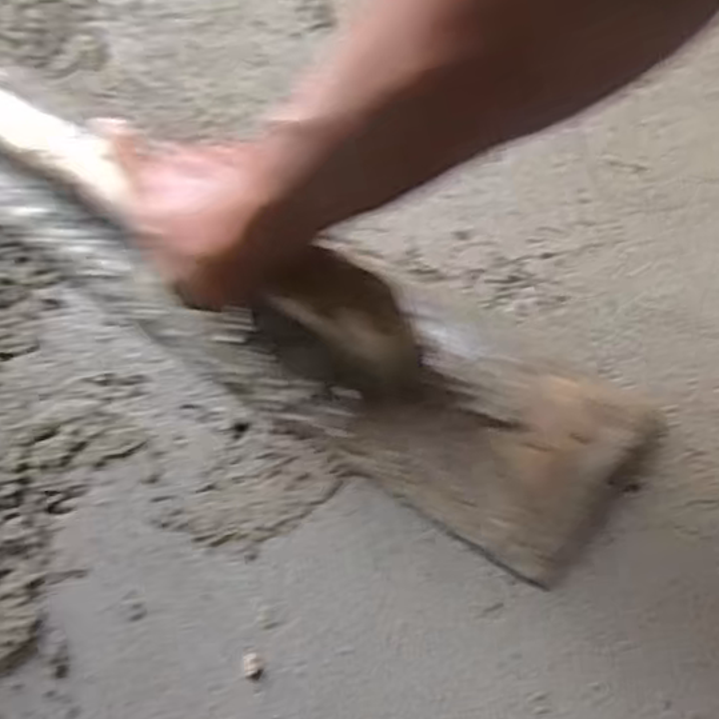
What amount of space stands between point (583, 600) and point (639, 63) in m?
0.249

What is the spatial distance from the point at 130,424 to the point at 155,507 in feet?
0.171

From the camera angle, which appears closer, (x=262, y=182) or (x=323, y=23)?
(x=262, y=182)

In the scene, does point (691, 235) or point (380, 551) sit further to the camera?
point (691, 235)

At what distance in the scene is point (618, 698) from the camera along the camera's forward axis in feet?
1.325

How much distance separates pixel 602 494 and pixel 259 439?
18.7 cm

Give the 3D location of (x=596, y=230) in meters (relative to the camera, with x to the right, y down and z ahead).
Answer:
(0.140, -0.074, 0.528)

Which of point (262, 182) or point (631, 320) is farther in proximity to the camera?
point (631, 320)

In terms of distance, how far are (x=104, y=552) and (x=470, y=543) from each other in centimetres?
19.3

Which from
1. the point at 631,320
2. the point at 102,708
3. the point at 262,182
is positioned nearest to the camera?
the point at 262,182

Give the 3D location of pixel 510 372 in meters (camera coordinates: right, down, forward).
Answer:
(0.081, 0.008, 0.477)

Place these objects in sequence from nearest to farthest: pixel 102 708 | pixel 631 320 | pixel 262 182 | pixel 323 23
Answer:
pixel 262 182 → pixel 102 708 → pixel 631 320 → pixel 323 23

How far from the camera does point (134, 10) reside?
655mm

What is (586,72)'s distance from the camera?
1.029ft

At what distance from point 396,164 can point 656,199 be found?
233 millimetres

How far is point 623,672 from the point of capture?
1.345 ft

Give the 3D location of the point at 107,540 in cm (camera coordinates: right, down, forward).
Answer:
(-13.2, 9.8, 48.2)

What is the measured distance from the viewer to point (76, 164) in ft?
1.755

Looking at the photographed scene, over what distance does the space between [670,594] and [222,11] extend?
472mm

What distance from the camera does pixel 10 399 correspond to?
0.527 m

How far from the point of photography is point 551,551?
436mm

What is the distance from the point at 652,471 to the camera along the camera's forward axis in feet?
1.498

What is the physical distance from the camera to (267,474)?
48.6 cm
